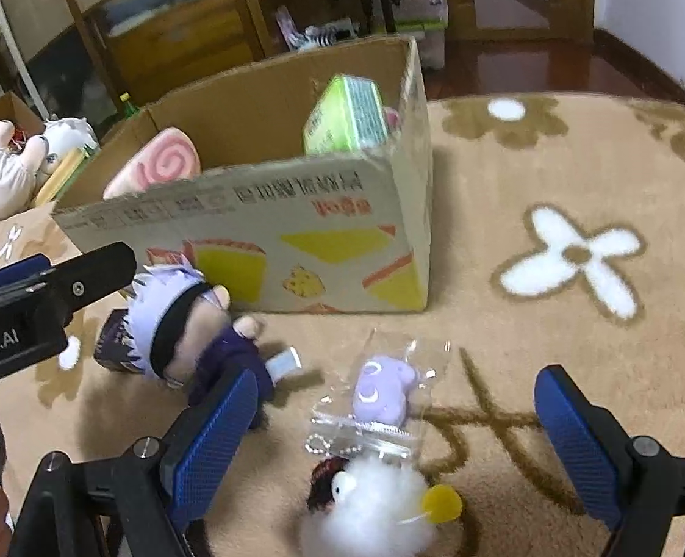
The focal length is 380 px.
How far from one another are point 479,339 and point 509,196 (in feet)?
0.369

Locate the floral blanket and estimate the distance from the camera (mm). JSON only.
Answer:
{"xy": [673, 178], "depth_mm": 201}

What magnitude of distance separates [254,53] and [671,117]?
1.260 meters

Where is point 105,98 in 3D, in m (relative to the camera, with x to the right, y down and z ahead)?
(-1.127, -0.795, 1.340)

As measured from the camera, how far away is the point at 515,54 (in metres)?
1.399

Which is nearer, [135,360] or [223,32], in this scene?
[135,360]

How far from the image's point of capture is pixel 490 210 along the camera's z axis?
0.782 ft

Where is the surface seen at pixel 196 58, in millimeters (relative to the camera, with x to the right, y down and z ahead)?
(-598, -832, 1201)

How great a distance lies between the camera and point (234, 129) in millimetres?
291

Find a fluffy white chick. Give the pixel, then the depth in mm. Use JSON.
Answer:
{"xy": [368, 526], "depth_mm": 114}

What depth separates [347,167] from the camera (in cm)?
13.6

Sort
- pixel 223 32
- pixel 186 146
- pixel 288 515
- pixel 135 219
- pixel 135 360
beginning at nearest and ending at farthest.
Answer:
pixel 288 515
pixel 135 219
pixel 135 360
pixel 186 146
pixel 223 32

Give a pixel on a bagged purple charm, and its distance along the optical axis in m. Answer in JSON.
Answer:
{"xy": [383, 388], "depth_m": 0.173}

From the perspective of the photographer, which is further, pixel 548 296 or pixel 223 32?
pixel 223 32

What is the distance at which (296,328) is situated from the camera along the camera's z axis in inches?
9.00

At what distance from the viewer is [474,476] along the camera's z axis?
14.6cm

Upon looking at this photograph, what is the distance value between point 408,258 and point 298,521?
141 millimetres

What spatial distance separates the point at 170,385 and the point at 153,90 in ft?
5.098

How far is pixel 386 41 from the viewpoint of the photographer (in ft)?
0.701

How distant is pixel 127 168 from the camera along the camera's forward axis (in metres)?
0.234
